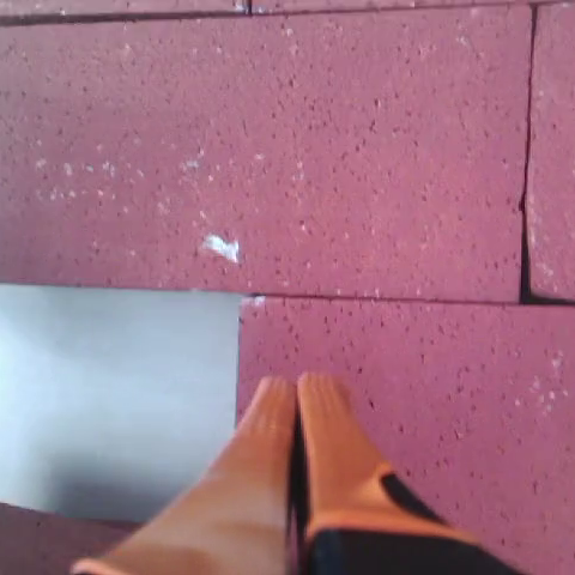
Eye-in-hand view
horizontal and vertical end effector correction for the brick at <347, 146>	Right: 21 millimeters / up: 32 millimeters.
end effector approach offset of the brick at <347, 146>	141 millimeters.
